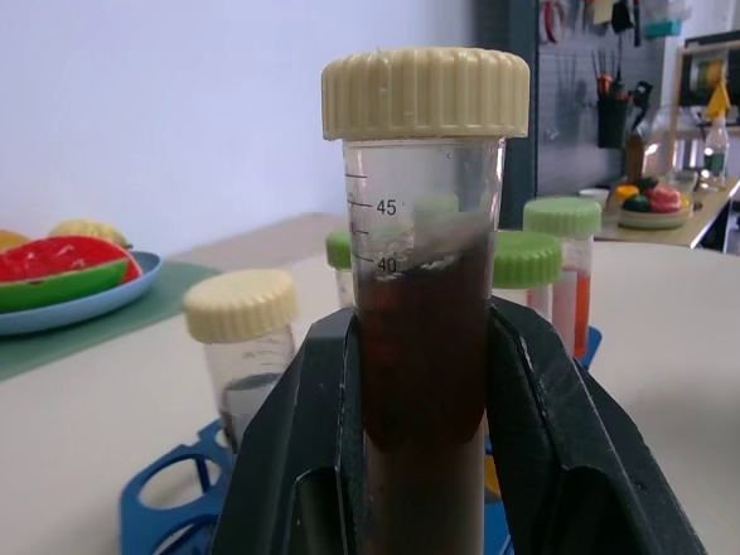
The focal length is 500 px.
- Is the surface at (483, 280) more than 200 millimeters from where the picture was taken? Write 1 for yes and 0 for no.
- 0
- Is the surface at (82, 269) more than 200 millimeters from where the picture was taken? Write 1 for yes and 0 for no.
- 1
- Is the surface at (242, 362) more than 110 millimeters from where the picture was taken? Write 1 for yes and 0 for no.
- 1
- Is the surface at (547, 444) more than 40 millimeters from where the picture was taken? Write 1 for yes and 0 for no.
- 1
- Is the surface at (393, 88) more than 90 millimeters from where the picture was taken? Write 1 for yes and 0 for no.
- 0
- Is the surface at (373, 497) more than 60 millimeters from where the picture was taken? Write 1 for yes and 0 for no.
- 1
